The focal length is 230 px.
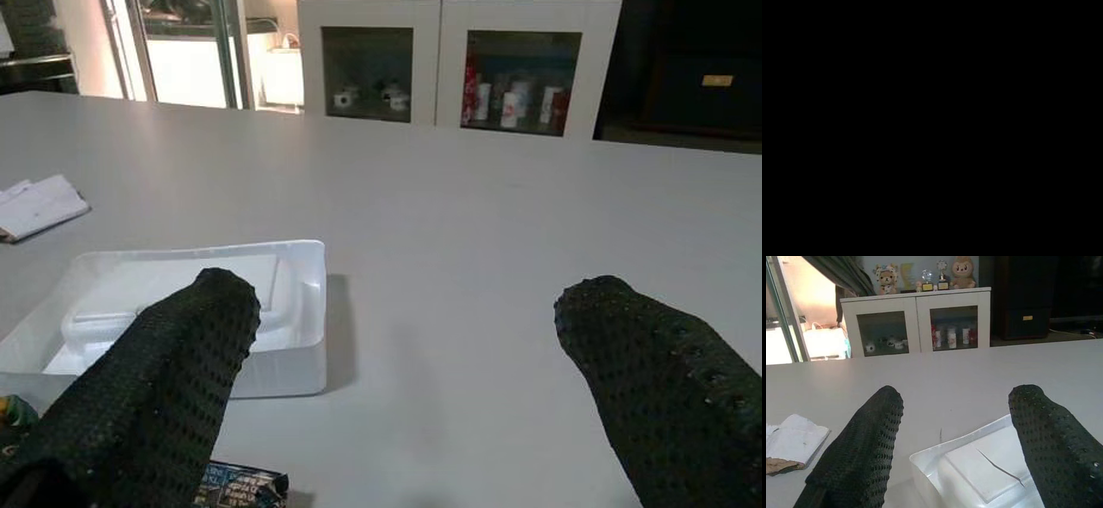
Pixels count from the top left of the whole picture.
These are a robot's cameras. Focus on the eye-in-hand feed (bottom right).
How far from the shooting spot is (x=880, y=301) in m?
0.955

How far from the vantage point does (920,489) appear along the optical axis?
0.188 m

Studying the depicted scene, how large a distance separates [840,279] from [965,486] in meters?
1.225

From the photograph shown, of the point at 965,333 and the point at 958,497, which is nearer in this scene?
the point at 958,497

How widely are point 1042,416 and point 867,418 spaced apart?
5.8 cm

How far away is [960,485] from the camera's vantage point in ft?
0.560

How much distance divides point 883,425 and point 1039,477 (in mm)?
57

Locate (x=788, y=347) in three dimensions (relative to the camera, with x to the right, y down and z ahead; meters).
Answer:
(-0.846, -0.202, 1.281)

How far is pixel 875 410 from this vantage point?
76 mm

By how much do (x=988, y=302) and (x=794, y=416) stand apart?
2.929 feet

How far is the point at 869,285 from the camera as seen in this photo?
3.799ft

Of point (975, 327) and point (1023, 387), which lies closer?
point (1023, 387)

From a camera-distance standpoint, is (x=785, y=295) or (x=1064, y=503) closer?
(x=1064, y=503)

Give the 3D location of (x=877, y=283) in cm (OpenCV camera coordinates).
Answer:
(-29.4, -50.9, 114.3)

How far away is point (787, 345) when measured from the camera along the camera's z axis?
1277mm

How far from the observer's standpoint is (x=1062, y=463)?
2.47 inches

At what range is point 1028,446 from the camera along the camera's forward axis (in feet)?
0.281
